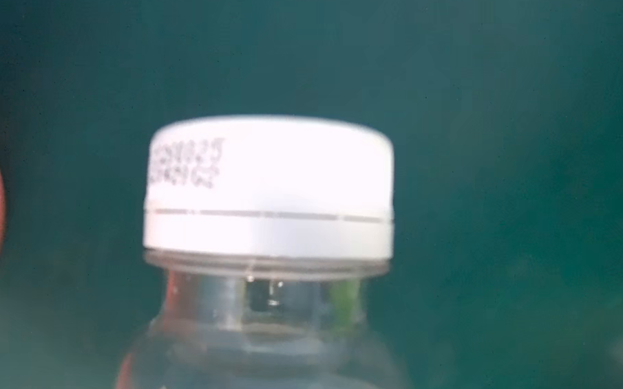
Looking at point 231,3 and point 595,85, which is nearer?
point 231,3

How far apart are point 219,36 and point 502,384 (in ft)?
0.550

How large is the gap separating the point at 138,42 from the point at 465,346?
0.166 m

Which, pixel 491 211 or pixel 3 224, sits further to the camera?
pixel 491 211

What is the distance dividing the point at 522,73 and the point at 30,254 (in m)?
0.202

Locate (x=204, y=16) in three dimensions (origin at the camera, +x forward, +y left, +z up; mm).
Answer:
(185, 42, 60)

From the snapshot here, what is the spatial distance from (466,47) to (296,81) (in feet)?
0.232

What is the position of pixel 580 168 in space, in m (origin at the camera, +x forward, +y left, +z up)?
(0.212, -0.107, 0.007)

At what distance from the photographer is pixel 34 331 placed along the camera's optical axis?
14.7 centimetres

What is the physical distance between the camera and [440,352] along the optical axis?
0.601 feet

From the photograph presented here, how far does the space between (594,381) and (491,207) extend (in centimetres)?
8.0

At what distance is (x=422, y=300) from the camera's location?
18.5 cm

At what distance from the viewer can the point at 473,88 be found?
20.7 cm

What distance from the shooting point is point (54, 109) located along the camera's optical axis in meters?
0.164

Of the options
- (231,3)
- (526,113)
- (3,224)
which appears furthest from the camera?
(526,113)

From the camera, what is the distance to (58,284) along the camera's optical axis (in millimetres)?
152

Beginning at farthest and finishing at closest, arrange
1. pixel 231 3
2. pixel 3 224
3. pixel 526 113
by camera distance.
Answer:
1. pixel 526 113
2. pixel 231 3
3. pixel 3 224

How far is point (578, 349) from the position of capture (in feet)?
0.650

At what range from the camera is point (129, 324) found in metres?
0.156

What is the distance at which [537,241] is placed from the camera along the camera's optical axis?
20.2 cm

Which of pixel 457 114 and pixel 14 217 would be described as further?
pixel 457 114

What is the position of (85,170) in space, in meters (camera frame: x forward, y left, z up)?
(0.163, 0.083, 0.008)
